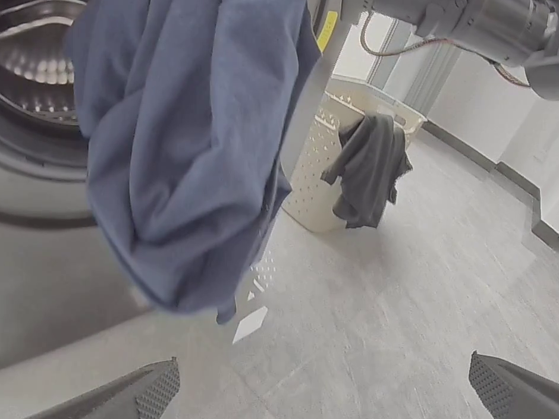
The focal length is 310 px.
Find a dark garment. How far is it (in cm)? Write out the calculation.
Position in the image: (366, 169)
Edge pixels: (345, 226), (388, 115)
Apparent size = √((388 - 345)² + (226 - 115)²) = 119 px
True size ≈ 26.3 cm
Depth = focal length · true size / apparent size = 310 · 26.3 / 119 = 68.5 cm
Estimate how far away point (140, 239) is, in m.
0.149
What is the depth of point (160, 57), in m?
0.133
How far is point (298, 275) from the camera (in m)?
0.687
